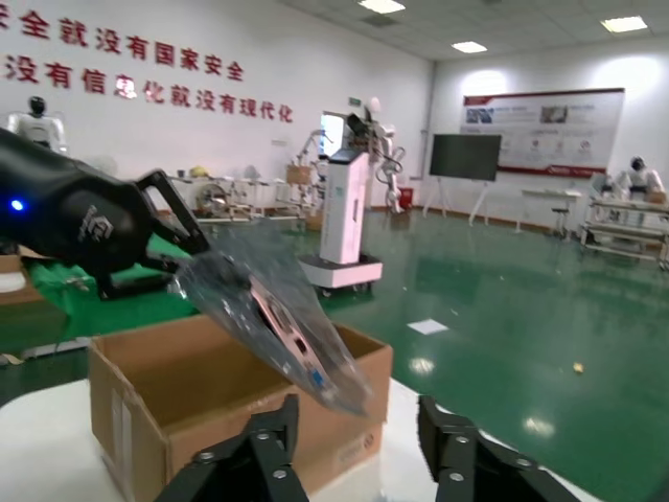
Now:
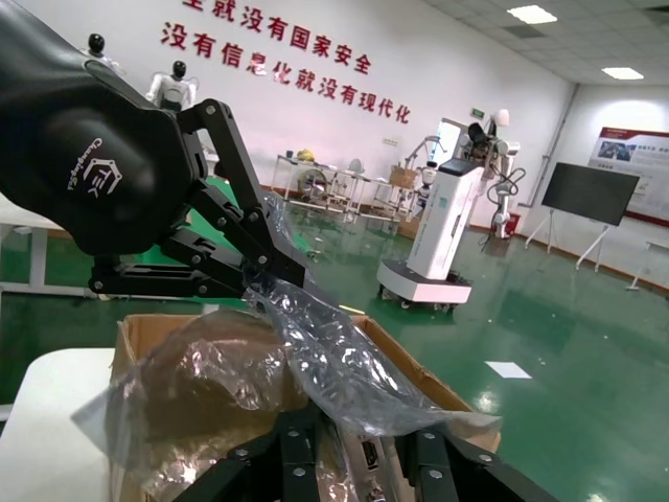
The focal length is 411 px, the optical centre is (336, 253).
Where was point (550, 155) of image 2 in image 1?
[427, 129]
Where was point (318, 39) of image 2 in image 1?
[184, 52]
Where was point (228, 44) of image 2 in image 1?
[87, 70]
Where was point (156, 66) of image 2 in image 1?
[10, 105]
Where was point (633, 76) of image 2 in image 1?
[479, 49]
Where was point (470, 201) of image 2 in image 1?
[363, 185]
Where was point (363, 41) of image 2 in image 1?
[229, 48]
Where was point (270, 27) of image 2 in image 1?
[129, 47]
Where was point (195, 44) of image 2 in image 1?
[49, 75]
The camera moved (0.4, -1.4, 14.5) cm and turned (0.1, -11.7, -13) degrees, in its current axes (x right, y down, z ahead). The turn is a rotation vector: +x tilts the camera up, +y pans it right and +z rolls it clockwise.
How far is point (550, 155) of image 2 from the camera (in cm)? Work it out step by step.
In image 1: (427, 129)
Lens distortion: small
With the camera's turn undone = (427, 129) rotated by (-0.1, 11.7, 13) degrees = (548, 156)
Parallax in x = 548 - 550 = -2 px, too small to triangulate
Depth ~ 836.9 cm
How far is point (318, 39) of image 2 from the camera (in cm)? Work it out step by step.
In image 1: (184, 52)
Lens distortion: small
With the camera's turn undone = (184, 52) rotated by (-0.1, 11.7, 13) degrees = (319, 42)
Parallax in y = 42 - 39 = 3 px, too small to triangulate
Depth ~ 634.6 cm
